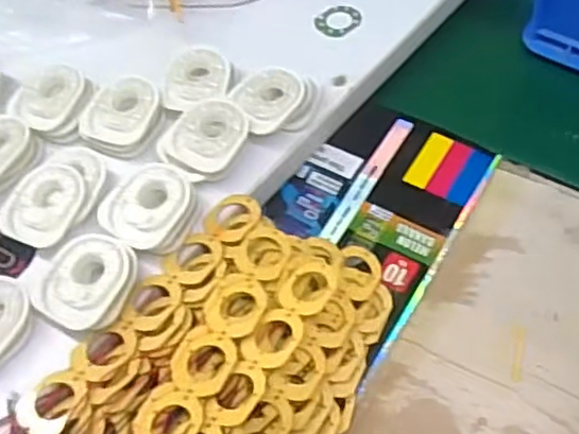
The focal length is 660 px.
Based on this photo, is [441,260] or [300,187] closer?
[441,260]

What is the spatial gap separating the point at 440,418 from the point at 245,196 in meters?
0.195

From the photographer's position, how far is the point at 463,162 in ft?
1.589

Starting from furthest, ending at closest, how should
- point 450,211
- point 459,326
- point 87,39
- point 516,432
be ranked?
point 87,39 > point 450,211 > point 459,326 > point 516,432

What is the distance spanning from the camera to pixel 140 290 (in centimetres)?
42.0

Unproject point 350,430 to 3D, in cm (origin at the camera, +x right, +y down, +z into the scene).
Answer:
(3.6, 12.8, 38.6)

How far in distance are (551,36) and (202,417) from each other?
0.423 m

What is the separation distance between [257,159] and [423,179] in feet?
0.400

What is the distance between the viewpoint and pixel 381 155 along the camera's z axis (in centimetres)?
49.9

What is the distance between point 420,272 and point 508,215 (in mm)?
79

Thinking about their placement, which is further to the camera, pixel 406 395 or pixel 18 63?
pixel 18 63

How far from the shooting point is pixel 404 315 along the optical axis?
0.429 meters

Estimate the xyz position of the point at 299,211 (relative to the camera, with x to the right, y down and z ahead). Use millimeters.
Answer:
(8, -4, 486)

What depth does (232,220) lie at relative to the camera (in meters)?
0.450

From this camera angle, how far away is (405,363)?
0.409 m

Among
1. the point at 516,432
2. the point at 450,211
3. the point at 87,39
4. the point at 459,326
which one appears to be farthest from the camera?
the point at 87,39

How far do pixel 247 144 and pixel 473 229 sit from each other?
17.1cm

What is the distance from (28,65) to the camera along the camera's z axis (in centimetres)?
55.9

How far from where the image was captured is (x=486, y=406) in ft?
1.269

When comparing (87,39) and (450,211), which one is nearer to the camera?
(450,211)

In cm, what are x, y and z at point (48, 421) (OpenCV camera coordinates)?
(-13.4, 11.5, 37.7)

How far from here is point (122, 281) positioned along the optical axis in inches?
15.99

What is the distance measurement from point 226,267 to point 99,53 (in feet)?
0.782
